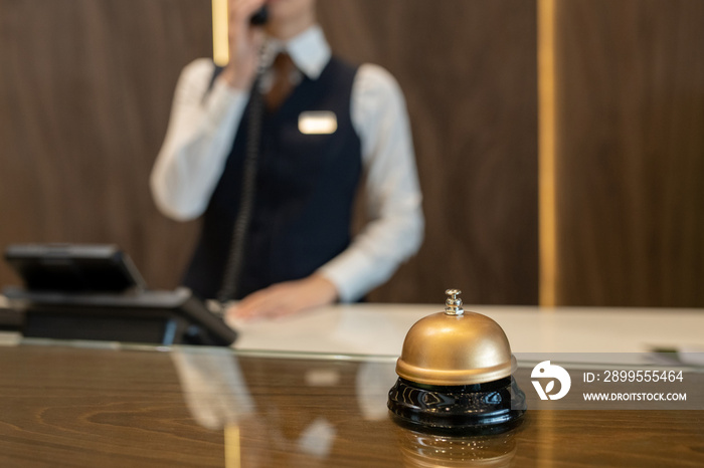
Prompt: What's the distance to the white dress shirt located at 378,155 from the camera position? (in m)
Response: 1.55m

Prompt: How far back from the lens is the shirt cuff located at 223,102? (in m)
Response: 1.48m

Prompt: Estimate how far from the lens the spot at pixel 145,322 is. (in m)
Response: 0.99m

